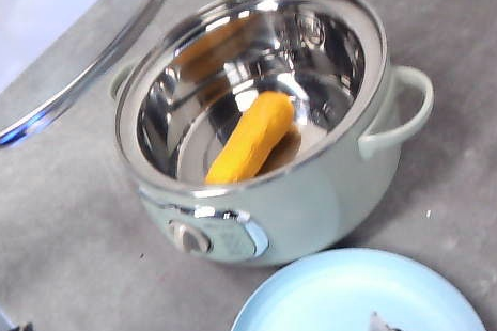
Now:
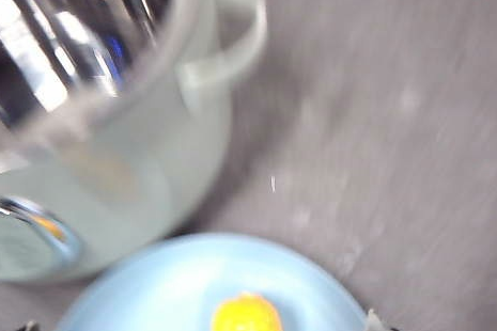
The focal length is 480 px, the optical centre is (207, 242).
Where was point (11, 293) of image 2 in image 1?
[214, 270]
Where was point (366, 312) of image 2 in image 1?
[491, 329]
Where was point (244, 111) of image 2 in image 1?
[412, 150]
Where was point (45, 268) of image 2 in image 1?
[244, 256]
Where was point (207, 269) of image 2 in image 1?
[360, 274]
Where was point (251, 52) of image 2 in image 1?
[415, 121]
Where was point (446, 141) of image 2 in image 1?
out of view
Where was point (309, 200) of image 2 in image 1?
[458, 231]
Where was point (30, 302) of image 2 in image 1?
[226, 278]
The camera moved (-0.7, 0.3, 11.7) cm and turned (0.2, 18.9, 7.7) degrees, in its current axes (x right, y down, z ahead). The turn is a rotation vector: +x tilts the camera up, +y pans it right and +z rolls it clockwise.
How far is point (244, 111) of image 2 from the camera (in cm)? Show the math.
In image 1: (412, 150)
Lens distortion: small
Corrected for the turn = (412, 150) rotated by (-0.2, -18.9, -7.7) degrees = (230, 144)
Parallax in y = 144 - 111 = 33 px
Pixels from centre = 144 - 242 = -98 px
Depth = (focal length * move down - pixels from centre * move ahead) / parallax = (480 * 0.3 - (-98) * 11.7) / 33 = (144 - (-1146.6)) / 33 = 1290.6 / 33 = 39.1 cm
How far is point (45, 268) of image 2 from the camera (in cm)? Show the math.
In image 1: (244, 256)
Lens distortion: small
Corrected for the turn = (244, 256) rotated by (-0.2, -18.9, -7.7) degrees = (85, 264)
Parallax in x = 85 - 45 = 40 px
Pixels from centre = 85 - 207 = -122 px
Depth = (focal length * move right - pixels from centre * move ahead) / parallax = (480 * (-0.7) - (-122) * 11.7) / 40 = (-336 - (-1427.4)) / 40 = 1091.4 / 40 = 27.3 cm
